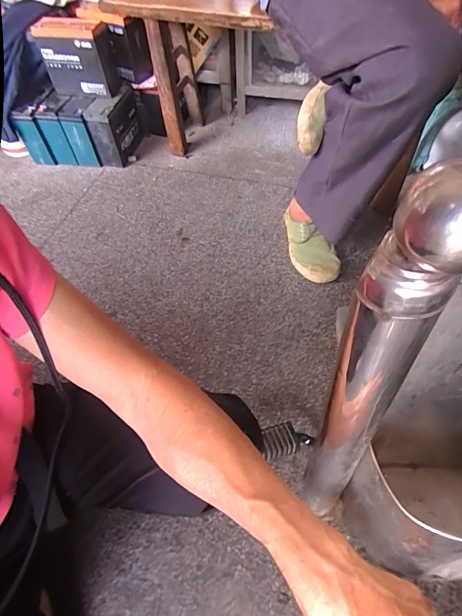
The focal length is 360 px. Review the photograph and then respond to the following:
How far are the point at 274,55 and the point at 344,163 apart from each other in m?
0.766

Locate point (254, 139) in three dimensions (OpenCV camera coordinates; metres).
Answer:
(0.079, -0.576, 1.236)

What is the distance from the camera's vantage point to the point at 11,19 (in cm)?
109.3

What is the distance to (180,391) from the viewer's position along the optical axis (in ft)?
1.033

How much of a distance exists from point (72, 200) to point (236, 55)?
0.716 m

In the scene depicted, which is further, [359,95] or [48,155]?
[48,155]

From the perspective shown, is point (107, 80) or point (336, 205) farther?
point (107, 80)

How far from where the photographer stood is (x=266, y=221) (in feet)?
3.283

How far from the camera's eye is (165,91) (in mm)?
1029

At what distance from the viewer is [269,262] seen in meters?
0.914

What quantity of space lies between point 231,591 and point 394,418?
0.448 m

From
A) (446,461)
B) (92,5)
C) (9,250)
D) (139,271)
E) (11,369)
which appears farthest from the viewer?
(92,5)

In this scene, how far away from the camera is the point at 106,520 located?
0.614 meters

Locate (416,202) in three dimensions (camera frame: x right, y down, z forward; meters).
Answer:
(0.058, -0.033, 0.113)

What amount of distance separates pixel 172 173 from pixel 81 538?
990 mm

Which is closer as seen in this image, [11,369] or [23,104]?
[11,369]

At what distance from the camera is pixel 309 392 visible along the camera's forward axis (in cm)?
71.8

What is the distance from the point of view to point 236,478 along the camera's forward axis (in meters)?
0.275

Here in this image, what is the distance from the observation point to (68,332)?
0.891 ft

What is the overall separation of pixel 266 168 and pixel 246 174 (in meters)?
0.066

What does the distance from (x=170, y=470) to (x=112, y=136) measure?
42.74 inches

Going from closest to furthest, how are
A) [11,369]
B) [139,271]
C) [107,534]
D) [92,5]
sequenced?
[11,369] < [107,534] < [139,271] < [92,5]

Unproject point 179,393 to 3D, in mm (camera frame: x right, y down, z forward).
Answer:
(-45, 74, 313)
